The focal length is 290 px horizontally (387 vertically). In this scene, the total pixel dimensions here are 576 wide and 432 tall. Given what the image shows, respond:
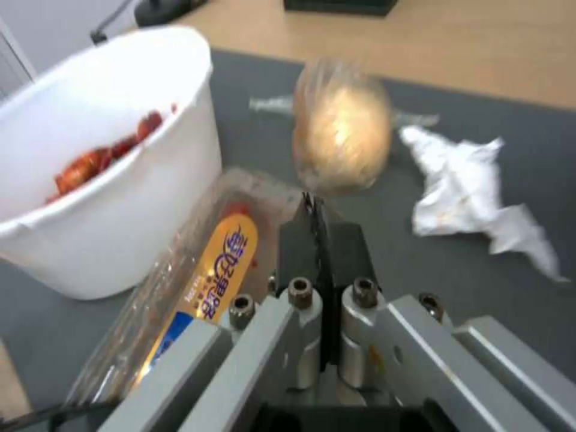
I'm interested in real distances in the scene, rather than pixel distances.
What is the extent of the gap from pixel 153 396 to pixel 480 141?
1.008ft

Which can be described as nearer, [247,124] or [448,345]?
[448,345]

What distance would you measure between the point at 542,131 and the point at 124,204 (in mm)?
353

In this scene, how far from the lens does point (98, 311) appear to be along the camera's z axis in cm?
25.6

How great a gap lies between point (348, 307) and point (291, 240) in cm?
3.4

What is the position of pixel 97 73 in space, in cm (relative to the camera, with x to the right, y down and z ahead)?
(-22.5, -12.3, 33.9)

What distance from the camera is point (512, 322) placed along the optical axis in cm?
18.0

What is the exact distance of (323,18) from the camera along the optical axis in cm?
50.5

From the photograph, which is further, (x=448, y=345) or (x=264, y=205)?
(x=264, y=205)

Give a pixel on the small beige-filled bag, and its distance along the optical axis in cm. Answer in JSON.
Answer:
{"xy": [341, 126], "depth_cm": 24.9}

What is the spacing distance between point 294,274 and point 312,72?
21.0 cm

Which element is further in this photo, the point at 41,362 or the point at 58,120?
the point at 58,120

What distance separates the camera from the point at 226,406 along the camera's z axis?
0.057 meters

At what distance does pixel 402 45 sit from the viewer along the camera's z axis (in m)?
0.402

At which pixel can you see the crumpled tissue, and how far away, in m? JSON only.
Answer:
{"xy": [473, 195], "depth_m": 0.206}

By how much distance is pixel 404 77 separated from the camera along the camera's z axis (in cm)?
36.1

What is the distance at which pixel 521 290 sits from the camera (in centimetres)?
18.9

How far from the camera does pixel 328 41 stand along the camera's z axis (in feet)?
1.488

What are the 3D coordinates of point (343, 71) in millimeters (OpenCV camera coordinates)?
(49, -97, 265)
